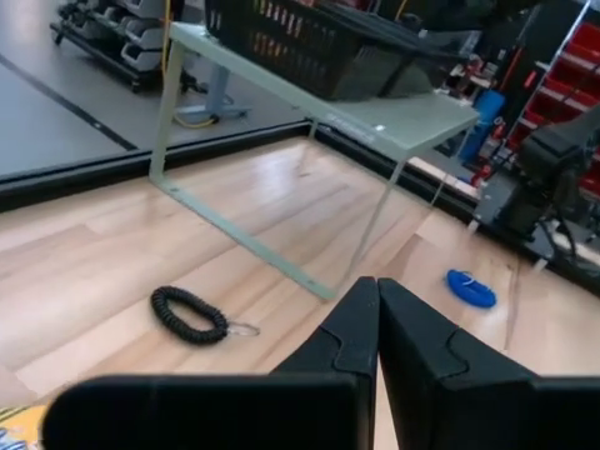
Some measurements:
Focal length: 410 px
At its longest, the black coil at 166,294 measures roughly 59 millimetres.
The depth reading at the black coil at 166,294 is 286 millimetres.
